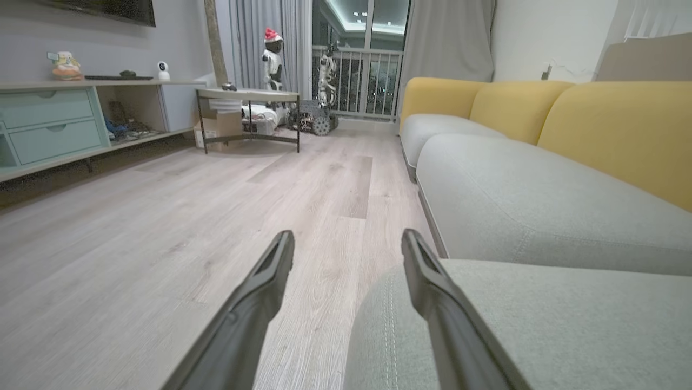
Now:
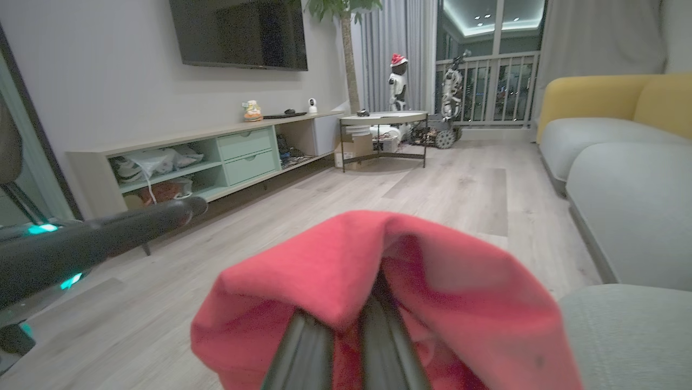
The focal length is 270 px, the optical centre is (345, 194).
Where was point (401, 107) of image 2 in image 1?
[277, 88]
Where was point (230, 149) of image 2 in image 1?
[19, 113]
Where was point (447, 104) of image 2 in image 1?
[323, 90]
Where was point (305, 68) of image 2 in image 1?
[151, 23]
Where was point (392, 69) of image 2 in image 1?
[266, 45]
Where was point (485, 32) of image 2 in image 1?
[363, 30]
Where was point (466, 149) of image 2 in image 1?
[341, 137]
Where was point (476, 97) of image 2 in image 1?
[350, 88]
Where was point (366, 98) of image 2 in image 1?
[238, 74]
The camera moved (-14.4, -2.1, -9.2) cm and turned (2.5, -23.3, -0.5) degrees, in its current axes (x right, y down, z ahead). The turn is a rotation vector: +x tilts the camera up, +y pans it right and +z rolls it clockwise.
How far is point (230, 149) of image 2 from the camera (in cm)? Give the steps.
Same point in image 1: (19, 113)
Lens distortion: too large to triangulate
Depth ≈ 159.4 cm
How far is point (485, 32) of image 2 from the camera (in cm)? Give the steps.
Same point in image 1: (363, 30)
Lens distortion: small
Corrected for the turn = (363, 30) rotated by (-2.5, 23.3, 0.5) degrees = (483, 28)
Disparity in y = 28 - 32 = -4 px, too small to triangulate
Depth ≈ 317.8 cm
